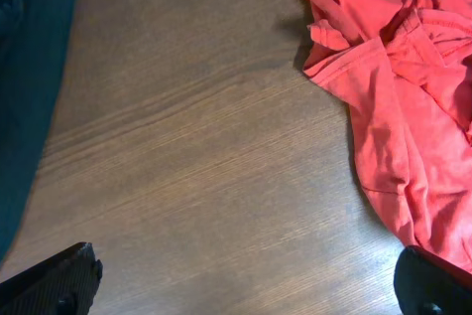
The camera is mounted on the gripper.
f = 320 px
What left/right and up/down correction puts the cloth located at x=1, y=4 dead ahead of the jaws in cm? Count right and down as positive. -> [-27.7, -6.4]
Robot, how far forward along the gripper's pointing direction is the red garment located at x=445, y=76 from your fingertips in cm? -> 24.5
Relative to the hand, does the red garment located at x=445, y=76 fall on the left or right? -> right
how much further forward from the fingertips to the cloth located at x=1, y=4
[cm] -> 31.6
